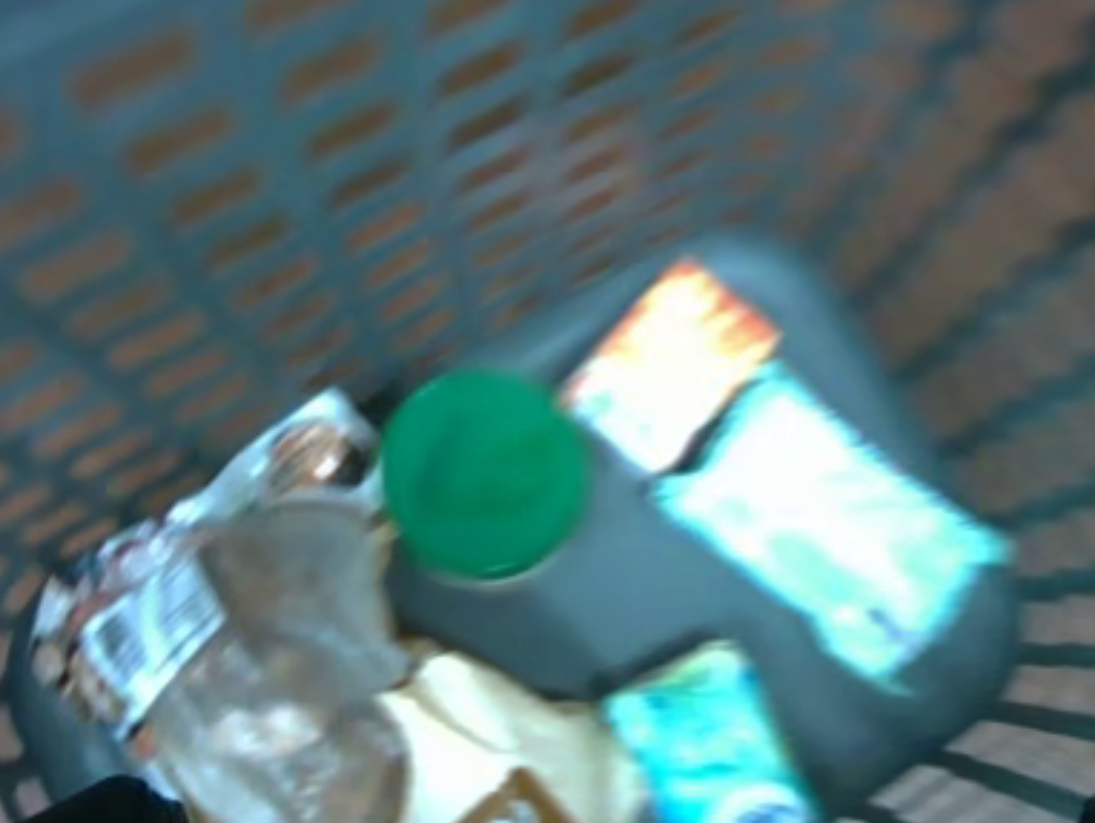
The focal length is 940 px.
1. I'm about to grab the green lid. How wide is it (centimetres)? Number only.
6.3
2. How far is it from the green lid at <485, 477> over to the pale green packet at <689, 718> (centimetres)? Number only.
11.7
